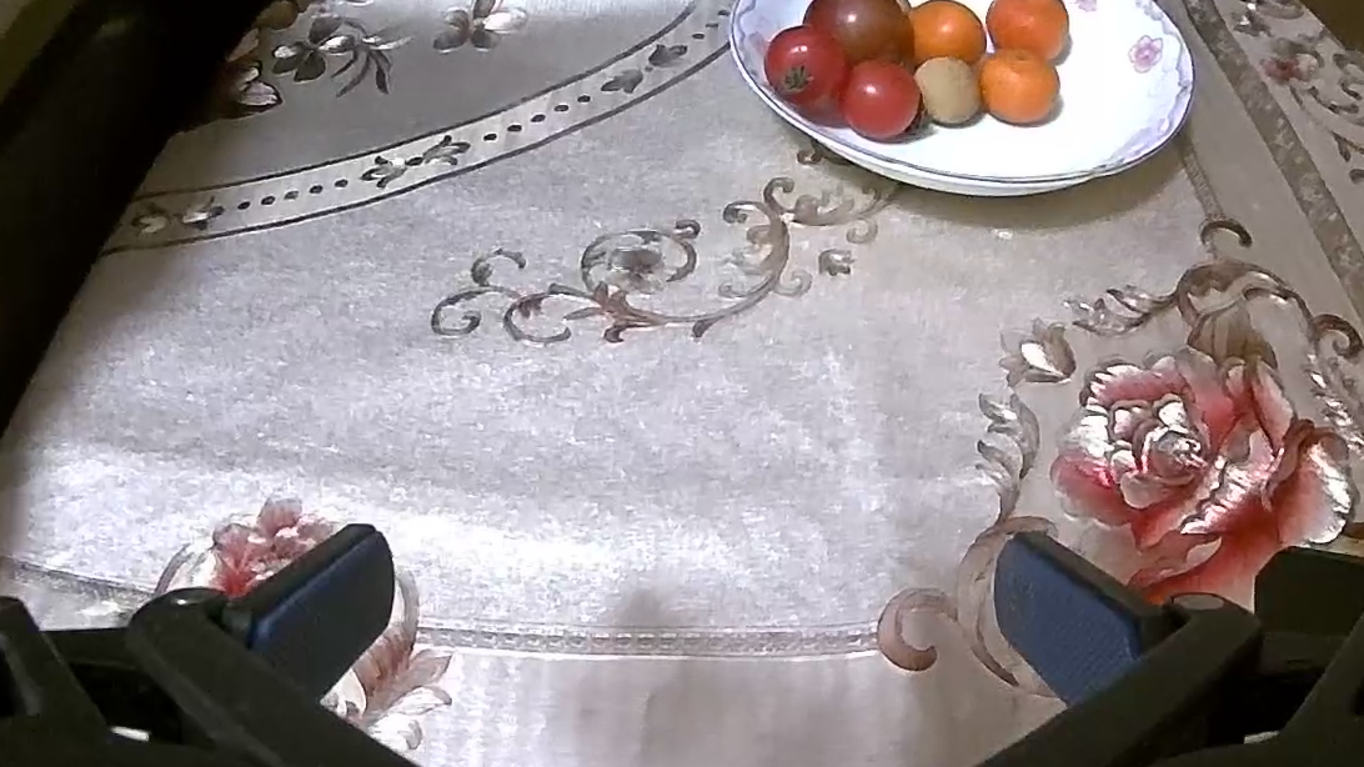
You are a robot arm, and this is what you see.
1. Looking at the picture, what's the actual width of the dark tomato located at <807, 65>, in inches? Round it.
My estimate is 1 inch.
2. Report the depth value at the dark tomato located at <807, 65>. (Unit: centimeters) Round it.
The depth is 31 centimeters.
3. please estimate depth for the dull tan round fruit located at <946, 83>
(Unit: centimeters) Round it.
32 centimeters, roughly.
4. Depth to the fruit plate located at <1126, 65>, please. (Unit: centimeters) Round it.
It's 34 centimeters away.
